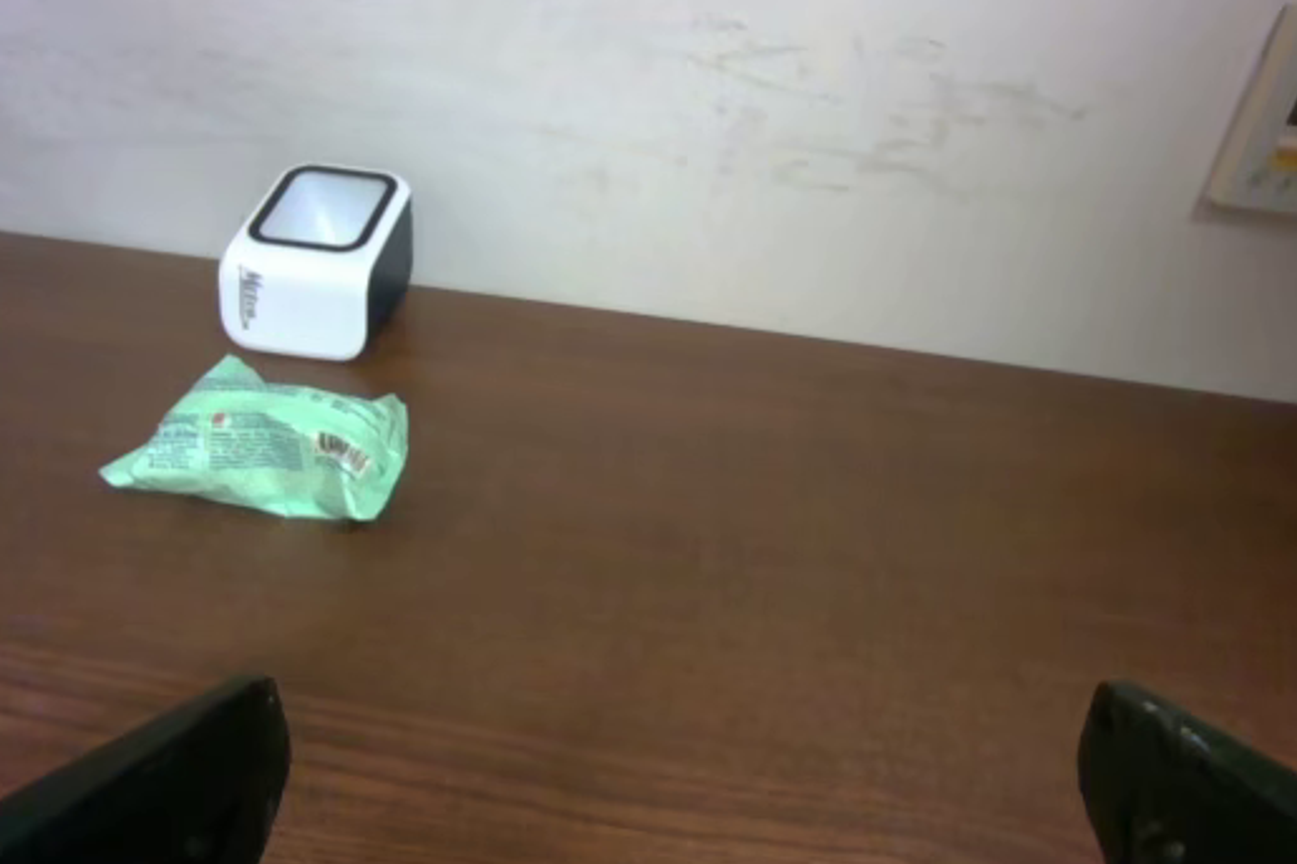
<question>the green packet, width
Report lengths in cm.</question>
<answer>5.3</answer>
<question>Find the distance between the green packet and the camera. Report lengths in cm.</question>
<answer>35.3</answer>
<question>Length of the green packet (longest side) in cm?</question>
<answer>10.6</answer>
